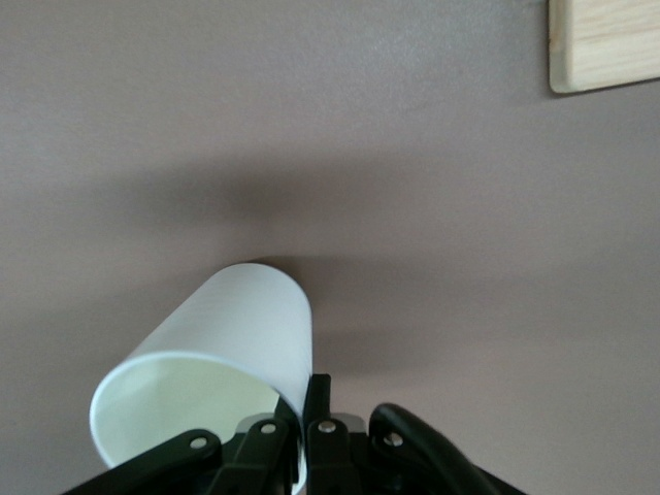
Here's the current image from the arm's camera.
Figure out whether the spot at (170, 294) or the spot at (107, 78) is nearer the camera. the spot at (107, 78)
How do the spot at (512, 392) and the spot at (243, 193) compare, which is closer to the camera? the spot at (243, 193)
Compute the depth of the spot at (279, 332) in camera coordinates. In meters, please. approximately 0.149 meters
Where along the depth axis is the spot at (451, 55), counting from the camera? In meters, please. approximately 0.166 meters
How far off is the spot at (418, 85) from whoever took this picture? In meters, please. approximately 0.170 meters
